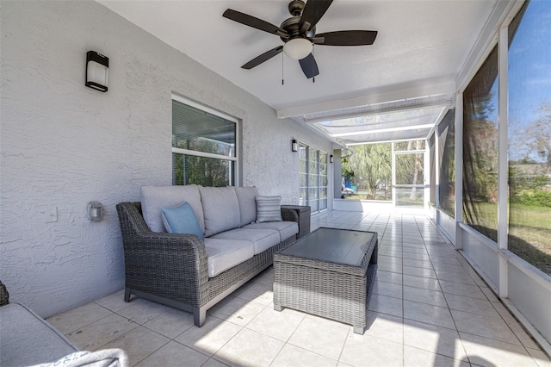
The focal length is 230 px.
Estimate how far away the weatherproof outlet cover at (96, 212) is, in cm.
214.5
